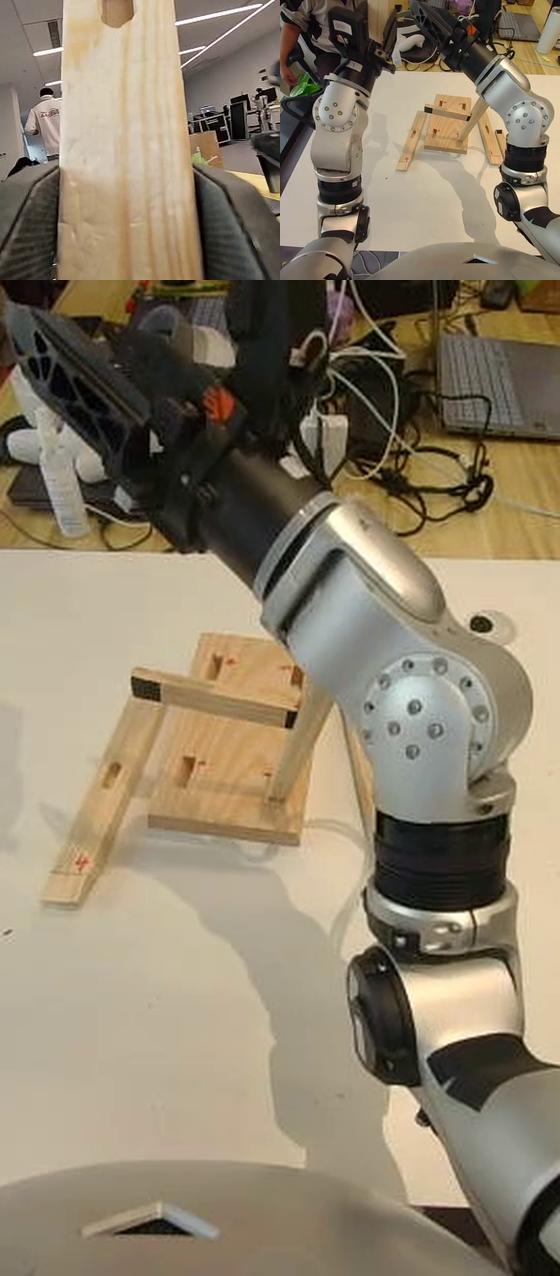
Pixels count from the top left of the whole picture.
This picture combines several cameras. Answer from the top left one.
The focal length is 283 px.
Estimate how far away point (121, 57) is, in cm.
8.6
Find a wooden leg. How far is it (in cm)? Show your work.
Pixel: (120, 118)
Edges: (60, 154), (190, 154)
Size in pixels = 190 − 60 = 130 px
Actual size ≈ 3.7 cm
Depth = focal length × actual size / size in pixels = 283 × 3.7 / 130 = 8.1 cm
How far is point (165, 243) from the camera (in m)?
0.073
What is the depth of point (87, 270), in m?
0.074
